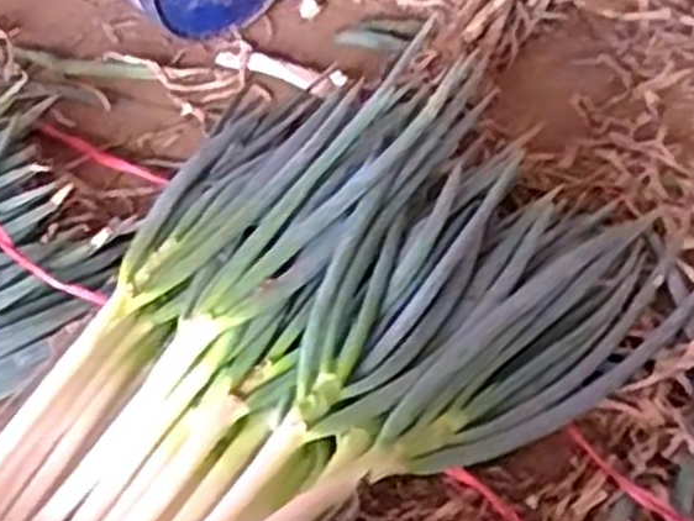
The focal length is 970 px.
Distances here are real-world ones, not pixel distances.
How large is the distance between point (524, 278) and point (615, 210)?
26.3cm

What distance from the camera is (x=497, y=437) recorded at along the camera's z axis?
94.4cm

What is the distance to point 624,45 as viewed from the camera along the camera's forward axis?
5.144ft

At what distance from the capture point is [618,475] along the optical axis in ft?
3.200

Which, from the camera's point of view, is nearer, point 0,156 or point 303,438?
point 303,438

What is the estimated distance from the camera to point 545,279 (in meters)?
1.047

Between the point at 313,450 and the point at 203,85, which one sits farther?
the point at 203,85

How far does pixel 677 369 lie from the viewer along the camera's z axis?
107.3cm

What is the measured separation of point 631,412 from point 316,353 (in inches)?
13.93

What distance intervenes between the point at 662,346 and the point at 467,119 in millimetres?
326

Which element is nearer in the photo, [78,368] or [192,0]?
[78,368]

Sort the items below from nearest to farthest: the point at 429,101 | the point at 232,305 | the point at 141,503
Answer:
the point at 141,503 → the point at 232,305 → the point at 429,101

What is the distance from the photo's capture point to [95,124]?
1.357 m

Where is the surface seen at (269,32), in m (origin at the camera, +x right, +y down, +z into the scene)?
(-0.122, -0.360, 1.522)

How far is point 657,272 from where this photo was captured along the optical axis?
1179mm

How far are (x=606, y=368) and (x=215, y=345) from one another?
0.431 m

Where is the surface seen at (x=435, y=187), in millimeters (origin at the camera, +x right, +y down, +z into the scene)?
(97, -82, 1089)

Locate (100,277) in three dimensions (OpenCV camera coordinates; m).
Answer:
(-0.288, 0.020, 1.118)

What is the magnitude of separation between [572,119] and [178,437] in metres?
0.791

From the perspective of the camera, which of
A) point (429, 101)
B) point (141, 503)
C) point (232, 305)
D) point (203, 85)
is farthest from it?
point (203, 85)

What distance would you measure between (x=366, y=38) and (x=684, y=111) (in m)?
0.488

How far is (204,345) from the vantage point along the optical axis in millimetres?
907

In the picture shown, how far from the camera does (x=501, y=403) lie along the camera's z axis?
0.963 m
